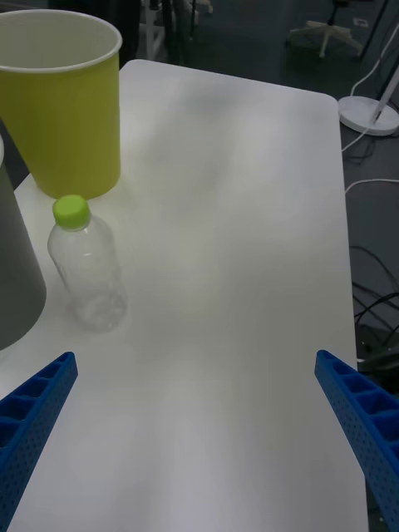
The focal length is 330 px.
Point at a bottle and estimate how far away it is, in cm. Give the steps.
Pixel: (88, 270)
Edges: (59, 275), (114, 252)
Apparent size = sqrt((114 - 59)**2 + (275 - 252)**2) = 60 px
Real size ~ 6.0 cm
Distance = focal length * real size / apparent size = 330 * 6.0 / 60 = 33.0 cm
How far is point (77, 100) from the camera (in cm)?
43.8
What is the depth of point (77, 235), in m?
0.30
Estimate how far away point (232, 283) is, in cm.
50.6
